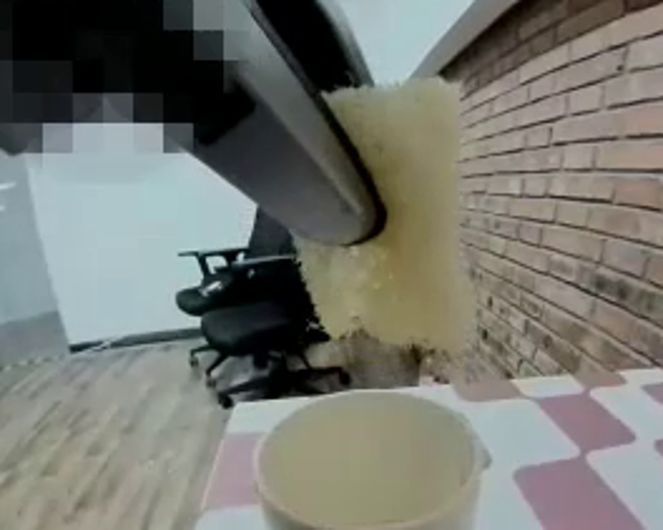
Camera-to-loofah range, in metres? The loofah appears at a camera distance of 0.12 m.
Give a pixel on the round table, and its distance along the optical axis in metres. I don't see a round table.
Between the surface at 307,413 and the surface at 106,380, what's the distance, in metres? Going straight from the surface at 307,413 to the surface at 106,380 covers 2.55 m.
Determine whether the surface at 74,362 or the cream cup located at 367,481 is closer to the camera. Depth-wise, of the surface at 74,362 and the cream cup located at 367,481, the nearer is the cream cup located at 367,481.
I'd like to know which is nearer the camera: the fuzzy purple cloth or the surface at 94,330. This image doesn't seem to have a fuzzy purple cloth in it.
